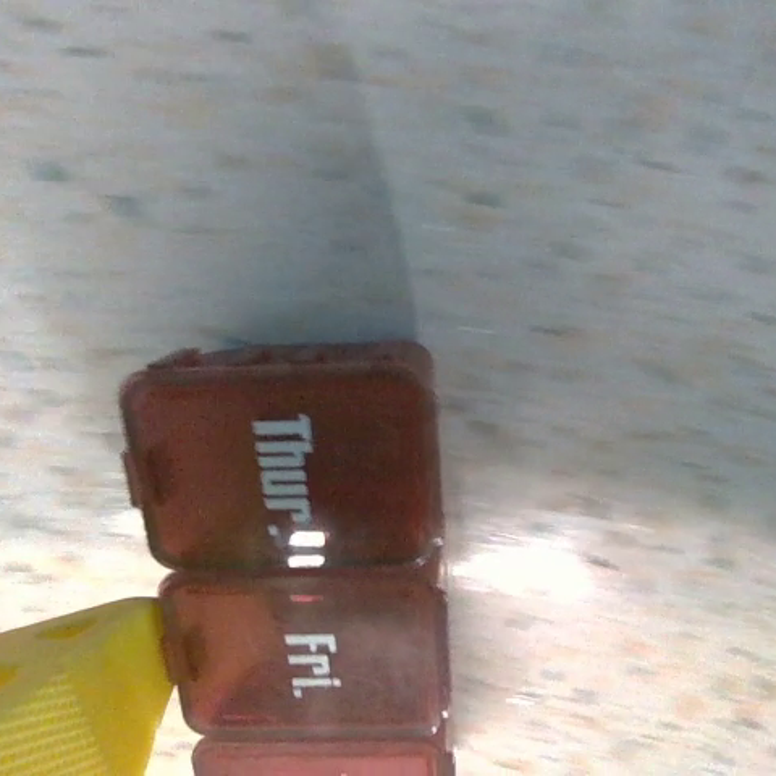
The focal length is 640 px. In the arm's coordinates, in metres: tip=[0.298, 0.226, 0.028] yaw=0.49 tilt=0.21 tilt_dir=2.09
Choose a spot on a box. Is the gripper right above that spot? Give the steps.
Box: at (286, 534)
Where the gripper would land: (485, 568)
Gap right in the picture ≈ -0.026 m
Gap up in the picture ≈ 0.019 m
Picture right, in the arm's axes = (cos(yaw), sin(yaw)) = (cos(0.49), sin(0.49)) = (0.882, 0.471)
Picture up, in the arm's axes = (-sin(yaw), cos(yaw)) = (-0.471, 0.882)
Move = gap right * picture right + gap up * picture up = -0.026 * (0.882, 0.471) + 0.019 * (-0.471, 0.882) = (-0.032, 0.005) m
New position = tip + move = (0.298, 0.226) + (-0.032, 0.005) = (0.266, 0.231) m
Distance to move = sqrt((-0.032)^2 + 0.005^2) = 0.032 m
Lined up (within 0.02 m)? 0.032 >= 0.02, so no
